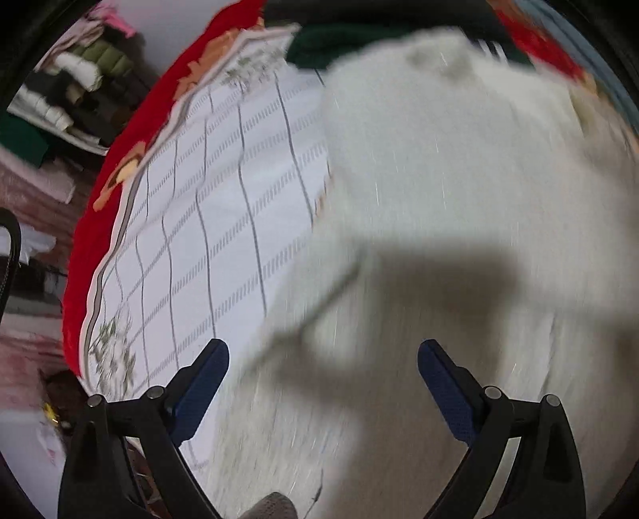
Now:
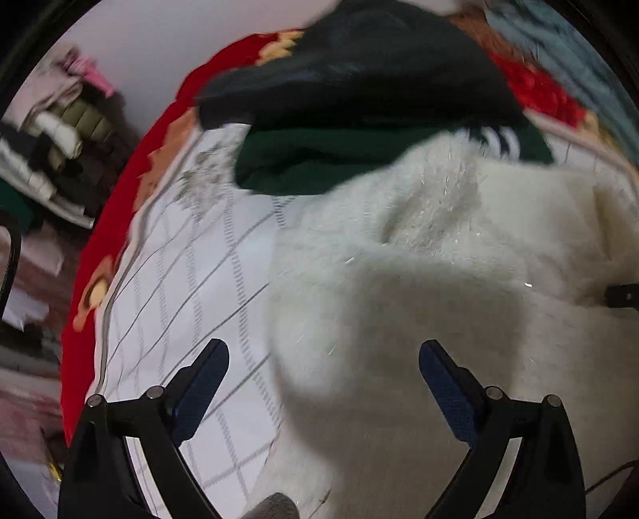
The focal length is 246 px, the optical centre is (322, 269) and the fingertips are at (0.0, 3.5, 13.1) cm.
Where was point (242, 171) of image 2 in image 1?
[297, 52]
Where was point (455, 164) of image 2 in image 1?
[453, 47]
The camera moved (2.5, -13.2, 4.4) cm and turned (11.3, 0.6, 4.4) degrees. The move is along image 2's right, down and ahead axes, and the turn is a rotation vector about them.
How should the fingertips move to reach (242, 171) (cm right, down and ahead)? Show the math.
Match in image 1: (297, 52)
Lens distortion: too large to triangulate
Depth ≈ 23.8 cm
Right of the camera ≈ -8.6 cm
Down from the camera ≈ -10.4 cm
From the fingertips = (right, down, depth) - fingertips = (-8.6, -10.4, 23.8) - (0.0, 3.5, 13.1) = (-8.6, -13.9, 10.7) cm
If I closed now, would that point be between the fingertips? no
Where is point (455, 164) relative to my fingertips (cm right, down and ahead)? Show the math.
Match in image 1: (453, 47)
Lens distortion: too large to triangulate
Depth ≈ 14.6 cm
Right of the camera ≈ 9.6 cm
Down from the camera ≈ -7.6 cm
From the fingertips = (right, down, depth) - fingertips = (9.6, -7.6, 14.6) - (0.0, 3.5, 13.1) = (9.6, -11.1, 1.5) cm
If I closed now, would that point be between the fingertips? no
